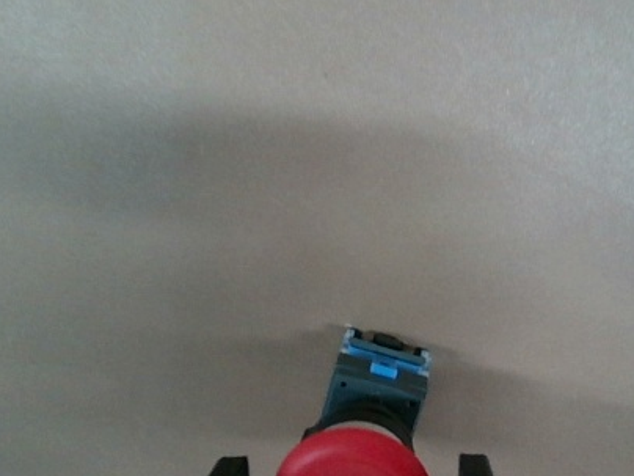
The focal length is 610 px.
Work out how far point column 195, row 467 is from the camera's viewpoint.
9.2 inches
Work out how far point column 157, row 194 is from the camera's viewpoint.
8.5 inches
Work out how far point column 265, row 99 is from the camera's viewpoint.
8.0 inches
Work out how far point column 18, row 363 is from the camera's viewpoint.
9.3 inches
Work out how far point column 79, row 407 is from the camera's viewpoint.
9.3 inches
Work out how far point column 440, row 228 is from the camera's viewpoint.
7.9 inches
If I drew a straight line from point column 157, row 194 to point column 79, row 407, how long would it be?
3.4 inches
